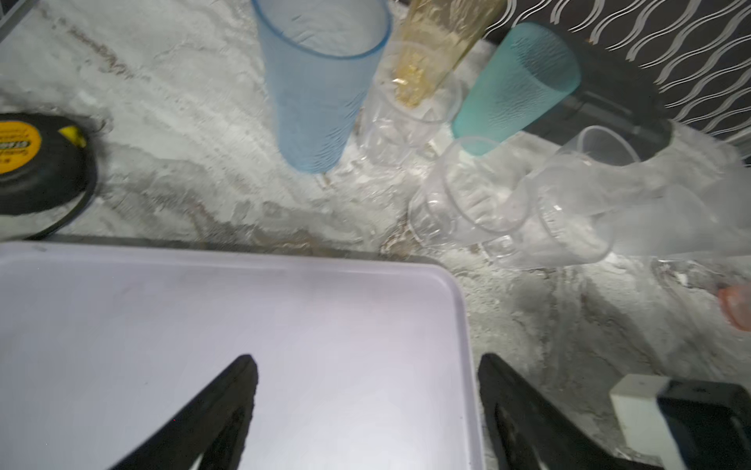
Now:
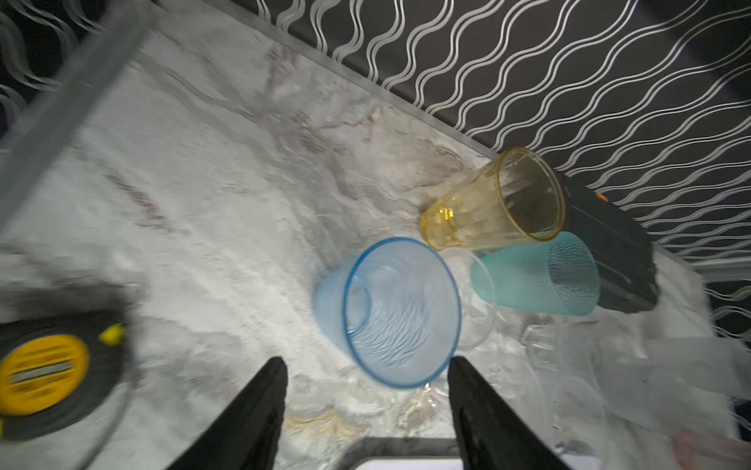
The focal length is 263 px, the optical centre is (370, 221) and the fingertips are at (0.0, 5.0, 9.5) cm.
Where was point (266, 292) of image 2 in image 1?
[230, 130]
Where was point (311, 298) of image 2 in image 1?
[277, 138]
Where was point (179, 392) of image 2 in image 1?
[145, 206]
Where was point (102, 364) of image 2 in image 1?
[57, 147]
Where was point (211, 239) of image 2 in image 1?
[172, 85]
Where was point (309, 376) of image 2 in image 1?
[279, 203]
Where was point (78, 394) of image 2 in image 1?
[32, 166]
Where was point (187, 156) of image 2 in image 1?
[145, 20]
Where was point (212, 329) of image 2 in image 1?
[176, 157]
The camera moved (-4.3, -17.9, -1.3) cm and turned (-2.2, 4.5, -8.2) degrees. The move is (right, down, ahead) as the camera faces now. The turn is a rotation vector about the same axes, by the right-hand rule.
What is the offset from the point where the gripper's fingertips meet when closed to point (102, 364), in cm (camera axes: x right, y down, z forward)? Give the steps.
Match in image 1: (57, 147)
Lens distortion: small
Corrected for the turn = (57, 147) rotated by (2.2, -4.5, 8.2) degrees = (13, 76)
Shift in y = 76 − 364 = -288 px
Pixels from centre = 76 − 221 = -145 px
Depth = (focal length × move down − pixels from centre × move ahead) / shift = (263 × (-17.9) − (-145) × (-1.3)) / (-288) = (-4707.7 − 188.5) / (-288) = -4896.2 / (-288) = 17.0 cm
Right of the camera ≈ -17.3 cm
Down from the camera ≈ 8.7 cm
From the fingertips = (right, down, depth) − fingertips = (-17.3, 8.7, 17.0) − (0.0, 5.0, 9.5) = (-17.3, 3.7, 7.5) cm
Would closing now pinch that exact spot? no
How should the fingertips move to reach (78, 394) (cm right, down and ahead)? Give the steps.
Match in image 1: (32, 166)
Lens distortion: small
Corrected for the turn = (32, 166) rotated by (2.2, -4.5, 8.2) degrees = (-20, 93)
Shift in y = 93 − 394 = -301 px
Pixels from centre = 93 − 221 = -128 px
Depth = (focal length × move down − pixels from centre × move ahead) / shift = (263 × (-17.9) − (-128) × (-1.3)) / (-301) = (-4707.7 − 166.4) / (-301) = -4874.1 / (-301) = 16.2 cm
Right of the camera ≈ -18.0 cm
Down from the camera ≈ 10.0 cm
From the fingertips = (right, down, depth) − fingertips = (-18.0, 10.0, 16.2) − (0.0, 5.0, 9.5) = (-18.0, 5.0, 6.7) cm
Would closing now pinch that exact spot? no
